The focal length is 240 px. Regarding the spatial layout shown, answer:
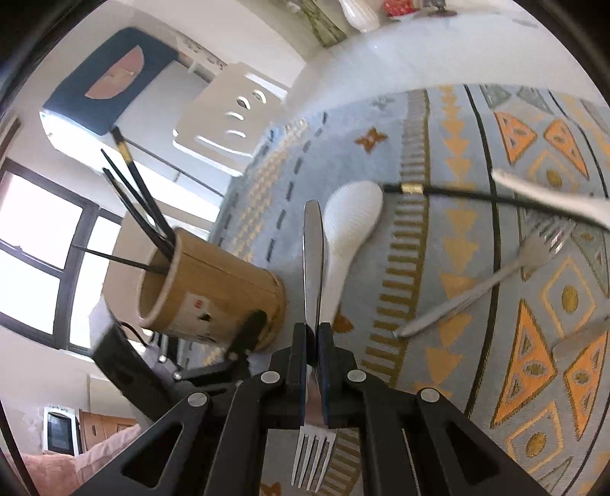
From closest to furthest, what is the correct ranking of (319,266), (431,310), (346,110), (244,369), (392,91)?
(319,266), (431,310), (244,369), (392,91), (346,110)

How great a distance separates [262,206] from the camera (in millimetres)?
314

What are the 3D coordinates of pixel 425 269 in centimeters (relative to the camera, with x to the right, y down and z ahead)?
(8.7, -0.1, 15.9)

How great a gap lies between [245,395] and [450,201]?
0.190 meters

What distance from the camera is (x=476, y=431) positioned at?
0.044m

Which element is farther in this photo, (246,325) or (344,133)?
(344,133)

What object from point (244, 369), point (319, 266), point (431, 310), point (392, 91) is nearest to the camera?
point (319, 266)

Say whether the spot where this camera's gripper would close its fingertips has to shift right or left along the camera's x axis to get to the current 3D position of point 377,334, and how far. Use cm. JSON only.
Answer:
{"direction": "right", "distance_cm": 5.1}

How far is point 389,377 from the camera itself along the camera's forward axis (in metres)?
0.149

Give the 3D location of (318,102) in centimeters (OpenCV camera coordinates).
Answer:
(2.1, -31.8, 35.9)

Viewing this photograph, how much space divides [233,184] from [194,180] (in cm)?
64.1

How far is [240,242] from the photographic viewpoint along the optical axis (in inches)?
12.54

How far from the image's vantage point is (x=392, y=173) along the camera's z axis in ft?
0.656

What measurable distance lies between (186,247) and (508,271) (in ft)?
0.758

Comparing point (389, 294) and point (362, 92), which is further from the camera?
point (362, 92)

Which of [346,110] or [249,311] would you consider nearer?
[249,311]

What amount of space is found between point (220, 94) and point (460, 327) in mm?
699

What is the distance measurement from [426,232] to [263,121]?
585 millimetres

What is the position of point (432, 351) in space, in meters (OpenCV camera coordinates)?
(0.085, 0.054, 0.137)

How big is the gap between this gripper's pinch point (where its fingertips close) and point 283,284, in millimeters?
118

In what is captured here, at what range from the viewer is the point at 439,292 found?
147 mm

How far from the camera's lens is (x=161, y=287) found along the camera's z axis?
20.4cm

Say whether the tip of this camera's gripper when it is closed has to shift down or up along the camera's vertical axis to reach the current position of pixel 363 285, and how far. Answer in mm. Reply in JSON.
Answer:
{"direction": "up", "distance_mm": 25}

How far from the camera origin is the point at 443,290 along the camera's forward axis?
14.5cm

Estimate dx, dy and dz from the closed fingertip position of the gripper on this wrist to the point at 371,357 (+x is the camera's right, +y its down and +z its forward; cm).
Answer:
(4.7, 2.8, 3.4)

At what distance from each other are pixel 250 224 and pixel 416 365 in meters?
0.269

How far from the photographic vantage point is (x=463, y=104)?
0.173 metres
